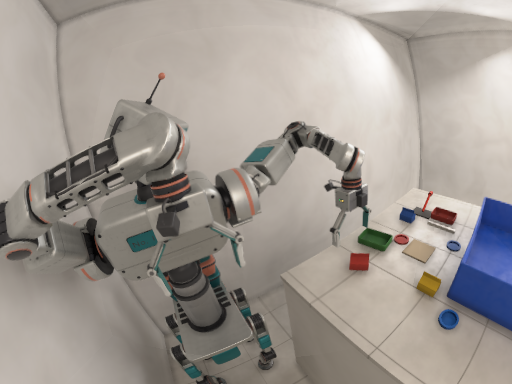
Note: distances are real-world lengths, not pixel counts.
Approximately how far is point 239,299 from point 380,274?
29.43 inches

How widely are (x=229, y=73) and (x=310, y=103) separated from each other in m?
0.627

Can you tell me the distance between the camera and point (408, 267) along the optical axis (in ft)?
1.894

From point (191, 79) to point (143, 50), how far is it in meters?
0.340

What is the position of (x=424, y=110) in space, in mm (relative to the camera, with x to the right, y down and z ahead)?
(2337, -1130, 2138)

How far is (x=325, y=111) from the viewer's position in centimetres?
148.5

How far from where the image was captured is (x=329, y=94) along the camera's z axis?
1469mm

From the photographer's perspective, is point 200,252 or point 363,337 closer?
point 363,337

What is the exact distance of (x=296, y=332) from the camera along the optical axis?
0.797 meters

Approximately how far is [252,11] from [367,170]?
169.6 centimetres

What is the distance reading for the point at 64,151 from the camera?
0.757m

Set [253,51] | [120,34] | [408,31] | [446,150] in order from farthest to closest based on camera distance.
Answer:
[446,150] > [408,31] > [253,51] > [120,34]

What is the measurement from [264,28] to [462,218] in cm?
161.3

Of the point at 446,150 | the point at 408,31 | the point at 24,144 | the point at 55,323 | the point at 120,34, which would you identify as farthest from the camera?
the point at 446,150

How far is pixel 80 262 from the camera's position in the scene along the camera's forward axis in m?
0.416

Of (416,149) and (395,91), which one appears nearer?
(395,91)

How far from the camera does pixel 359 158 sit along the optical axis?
0.529m

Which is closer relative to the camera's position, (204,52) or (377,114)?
(204,52)

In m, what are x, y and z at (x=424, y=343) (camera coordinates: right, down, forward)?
(0.425, 0.382, 0.314)

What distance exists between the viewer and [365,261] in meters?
0.633

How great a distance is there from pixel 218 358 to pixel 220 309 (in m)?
0.235

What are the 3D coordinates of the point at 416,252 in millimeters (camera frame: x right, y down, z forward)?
(604, 228, 617)

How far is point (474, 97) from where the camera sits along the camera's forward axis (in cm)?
138.6
